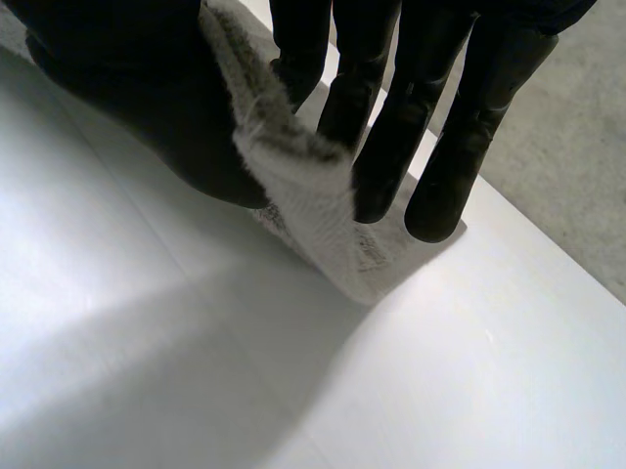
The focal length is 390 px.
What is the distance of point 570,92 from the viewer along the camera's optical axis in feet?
1.691

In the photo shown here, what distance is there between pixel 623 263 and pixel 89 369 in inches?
25.35

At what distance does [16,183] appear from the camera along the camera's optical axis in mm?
179

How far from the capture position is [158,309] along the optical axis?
0.561 ft

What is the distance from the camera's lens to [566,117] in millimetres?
525

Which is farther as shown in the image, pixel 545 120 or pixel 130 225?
pixel 545 120

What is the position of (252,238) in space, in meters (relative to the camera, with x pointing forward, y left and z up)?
(0.230, 0.034, -0.005)

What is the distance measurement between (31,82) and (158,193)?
0.106 m

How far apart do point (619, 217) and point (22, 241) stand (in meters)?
0.650

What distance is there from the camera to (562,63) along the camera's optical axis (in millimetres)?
513

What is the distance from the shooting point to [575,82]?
1.673ft

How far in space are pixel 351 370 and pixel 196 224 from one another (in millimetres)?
116

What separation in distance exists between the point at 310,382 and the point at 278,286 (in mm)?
55

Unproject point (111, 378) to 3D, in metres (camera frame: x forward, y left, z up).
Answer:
(0.143, 0.074, -0.055)

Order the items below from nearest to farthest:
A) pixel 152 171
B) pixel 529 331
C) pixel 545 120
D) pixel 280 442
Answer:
pixel 280 442, pixel 152 171, pixel 529 331, pixel 545 120

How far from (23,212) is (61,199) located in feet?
0.055

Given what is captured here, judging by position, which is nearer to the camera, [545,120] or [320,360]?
[320,360]

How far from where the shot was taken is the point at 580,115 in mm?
515

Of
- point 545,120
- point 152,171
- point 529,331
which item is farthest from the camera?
point 545,120

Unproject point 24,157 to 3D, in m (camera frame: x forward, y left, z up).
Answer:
(0.190, 0.142, 0.037)

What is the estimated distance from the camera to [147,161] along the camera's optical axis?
22.8 centimetres

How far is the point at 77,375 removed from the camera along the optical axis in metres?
0.138

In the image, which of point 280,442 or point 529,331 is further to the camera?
point 529,331
